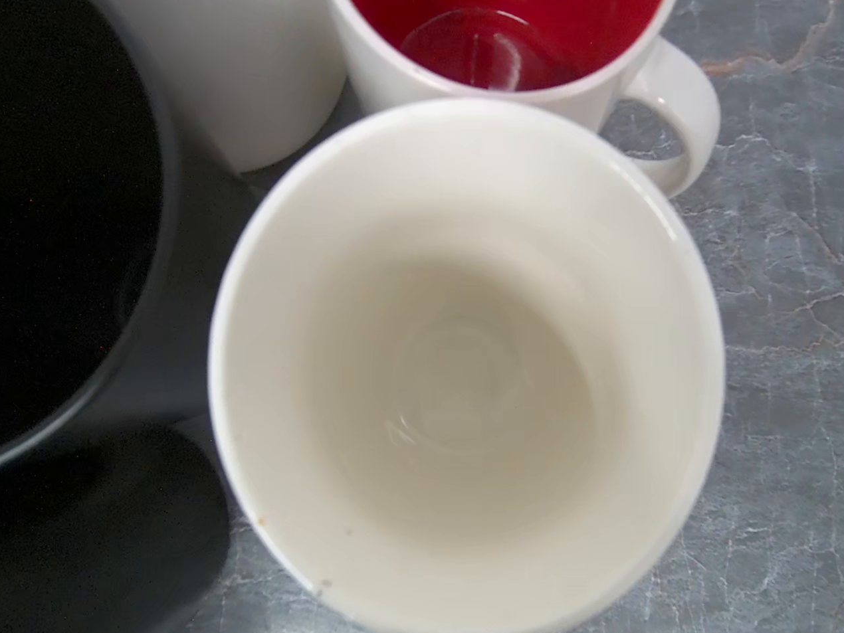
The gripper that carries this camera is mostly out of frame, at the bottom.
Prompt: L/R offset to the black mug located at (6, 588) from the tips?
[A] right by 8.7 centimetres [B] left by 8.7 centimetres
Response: B

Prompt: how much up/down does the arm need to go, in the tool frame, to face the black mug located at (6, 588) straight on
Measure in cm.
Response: up by 1.5 centimetres

